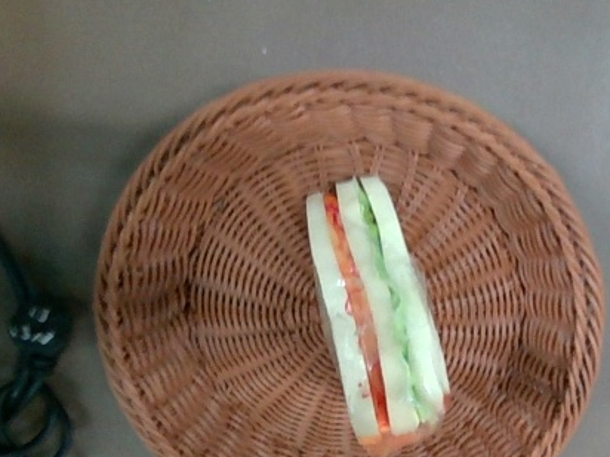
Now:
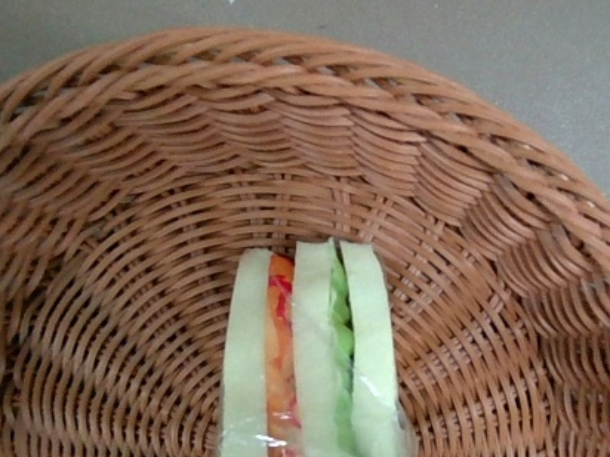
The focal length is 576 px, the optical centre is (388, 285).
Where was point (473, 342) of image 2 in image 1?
[451, 221]
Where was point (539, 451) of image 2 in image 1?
[509, 280]
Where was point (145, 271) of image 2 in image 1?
[252, 222]
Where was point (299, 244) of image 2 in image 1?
[337, 185]
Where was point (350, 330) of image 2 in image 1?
[375, 224]
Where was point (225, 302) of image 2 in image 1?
[302, 229]
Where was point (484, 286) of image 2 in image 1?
[451, 186]
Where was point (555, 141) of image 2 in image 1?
[475, 88]
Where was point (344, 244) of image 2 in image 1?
[362, 179]
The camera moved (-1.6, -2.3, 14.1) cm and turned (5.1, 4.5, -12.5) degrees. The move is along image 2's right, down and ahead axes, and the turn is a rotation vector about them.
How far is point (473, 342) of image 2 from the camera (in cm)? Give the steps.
Match in image 1: (451, 221)
Lens distortion: small
With the camera's turn undone = (451, 221) rotated by (-5.1, -4.5, 12.5) degrees = (412, 282)
Parallax in x = 412 - 473 = -61 px
Pixels from centre = 412 - 388 = 24 px
Depth = (focal length * move right - pixels from centre * move ahead) / parallax = (576 * (-1.6) - 24 * 14.1) / (-61) = (-921.6 - 338.4) / (-61) = -1260 / (-61) = 20.7 cm
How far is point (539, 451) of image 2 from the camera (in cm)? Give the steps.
Match in image 1: (509, 280)
Lens distortion: small
With the camera's turn undone = (509, 280) rotated by (-5.1, -4.5, 12.5) degrees = (456, 352)
Parallax in y = 352 - 451 = -99 px
Pixels from centre = 352 - 285 = 67 px
Depth = (focal length * move down - pixels from centre * move ahead) / parallax = (576 * (-2.3) - 67 * 14.1) / (-99) = (-1324.8 - 944.7) / (-99) = -2269.5 / (-99) = 22.9 cm
